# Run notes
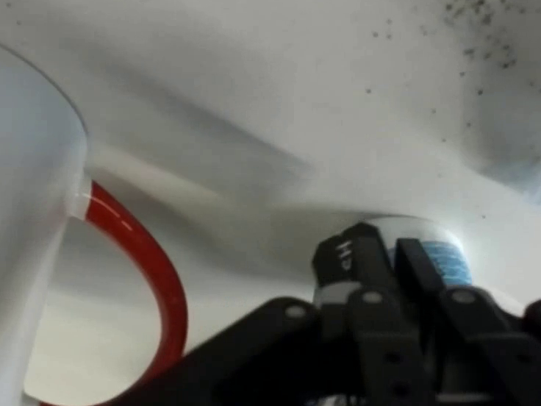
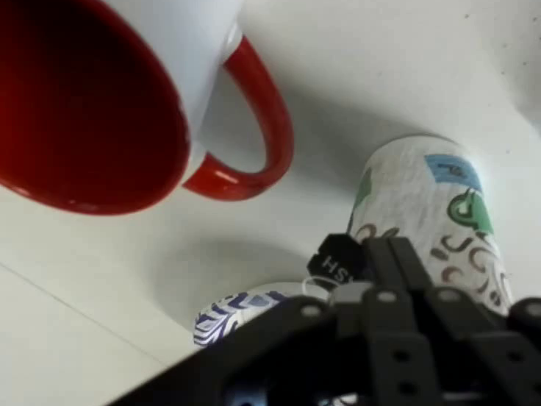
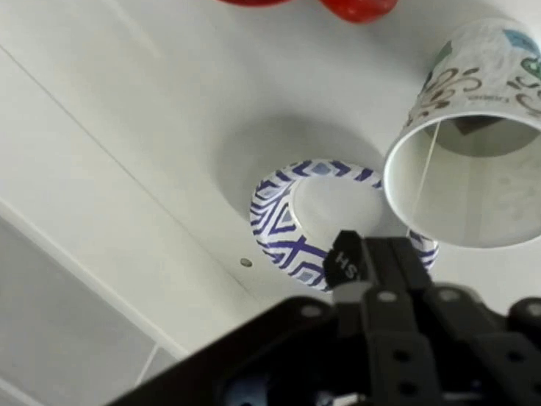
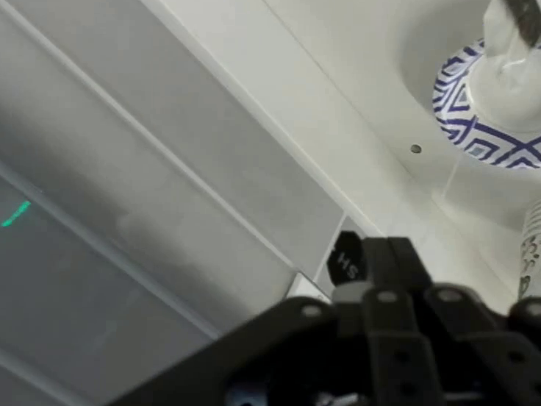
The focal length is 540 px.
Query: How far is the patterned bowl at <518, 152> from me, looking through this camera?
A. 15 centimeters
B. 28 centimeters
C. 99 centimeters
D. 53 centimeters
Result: D. 53 centimeters
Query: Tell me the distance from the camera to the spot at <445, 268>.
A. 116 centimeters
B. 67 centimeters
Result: B. 67 centimeters
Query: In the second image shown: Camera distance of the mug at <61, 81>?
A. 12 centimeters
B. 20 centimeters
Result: B. 20 centimeters
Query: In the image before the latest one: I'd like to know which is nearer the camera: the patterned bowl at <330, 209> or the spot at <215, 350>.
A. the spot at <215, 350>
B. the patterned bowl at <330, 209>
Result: A. the spot at <215, 350>
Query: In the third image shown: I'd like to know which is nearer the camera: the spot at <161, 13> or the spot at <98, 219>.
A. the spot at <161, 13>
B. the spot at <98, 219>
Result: A. the spot at <161, 13>
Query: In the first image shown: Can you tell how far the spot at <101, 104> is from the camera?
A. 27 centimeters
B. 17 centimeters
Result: B. 17 centimeters
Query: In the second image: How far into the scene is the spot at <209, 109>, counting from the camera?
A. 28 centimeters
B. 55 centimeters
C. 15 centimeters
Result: A. 28 centimeters
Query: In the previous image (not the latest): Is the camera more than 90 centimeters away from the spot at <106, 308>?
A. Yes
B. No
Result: B. No
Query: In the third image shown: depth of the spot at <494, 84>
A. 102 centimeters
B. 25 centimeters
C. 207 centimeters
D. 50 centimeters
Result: B. 25 centimeters
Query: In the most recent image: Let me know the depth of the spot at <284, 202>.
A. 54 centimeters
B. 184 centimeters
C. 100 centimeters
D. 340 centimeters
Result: A. 54 centimeters
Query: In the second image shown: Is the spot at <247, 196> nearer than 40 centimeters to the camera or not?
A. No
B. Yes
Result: B. Yes
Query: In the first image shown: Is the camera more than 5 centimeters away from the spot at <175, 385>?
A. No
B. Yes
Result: B. Yes
